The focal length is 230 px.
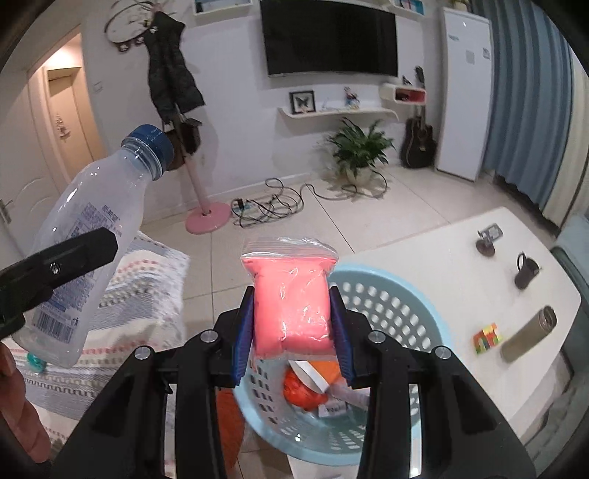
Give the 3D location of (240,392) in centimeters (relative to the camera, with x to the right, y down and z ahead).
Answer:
(-5.8, 16.6, 20.0)

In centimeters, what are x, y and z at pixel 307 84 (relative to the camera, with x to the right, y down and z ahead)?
(10.1, -113.1, 138.4)

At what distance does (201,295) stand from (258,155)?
3.637 ft

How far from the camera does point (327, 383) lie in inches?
12.15

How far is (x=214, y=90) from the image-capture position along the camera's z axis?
4.082 ft

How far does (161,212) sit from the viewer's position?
1690mm

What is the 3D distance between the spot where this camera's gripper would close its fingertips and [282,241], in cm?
3.6

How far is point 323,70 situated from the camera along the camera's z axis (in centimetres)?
128.5

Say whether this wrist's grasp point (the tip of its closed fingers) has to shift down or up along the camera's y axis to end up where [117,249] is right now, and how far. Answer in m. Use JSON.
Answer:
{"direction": "up", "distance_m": 0.031}

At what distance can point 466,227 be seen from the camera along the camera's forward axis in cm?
71.6

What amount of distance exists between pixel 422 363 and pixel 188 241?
5.225ft

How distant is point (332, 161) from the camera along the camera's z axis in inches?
72.50

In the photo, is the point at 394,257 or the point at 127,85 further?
the point at 127,85

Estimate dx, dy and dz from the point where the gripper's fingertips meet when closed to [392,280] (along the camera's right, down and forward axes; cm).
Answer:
(13.8, 2.1, 16.5)

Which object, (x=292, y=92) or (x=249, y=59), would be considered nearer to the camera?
(x=249, y=59)

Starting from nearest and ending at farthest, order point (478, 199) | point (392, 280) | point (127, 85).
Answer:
point (392, 280) → point (127, 85) → point (478, 199)

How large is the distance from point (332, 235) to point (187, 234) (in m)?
1.004

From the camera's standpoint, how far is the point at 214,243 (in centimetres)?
141.0

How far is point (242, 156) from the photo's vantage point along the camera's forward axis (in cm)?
161.9

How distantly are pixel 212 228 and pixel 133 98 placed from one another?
1.173m

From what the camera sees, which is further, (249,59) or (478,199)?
(478,199)

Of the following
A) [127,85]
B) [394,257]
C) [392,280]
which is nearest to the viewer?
[392,280]

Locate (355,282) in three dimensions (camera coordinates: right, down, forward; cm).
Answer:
(9.2, 6.4, 32.9)

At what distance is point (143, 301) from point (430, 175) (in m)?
2.316

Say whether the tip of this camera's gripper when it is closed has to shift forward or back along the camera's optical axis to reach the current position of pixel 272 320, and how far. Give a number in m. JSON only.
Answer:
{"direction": "back", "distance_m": 0.037}

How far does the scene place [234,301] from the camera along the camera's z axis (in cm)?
107.2

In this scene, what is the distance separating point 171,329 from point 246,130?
5.228 feet
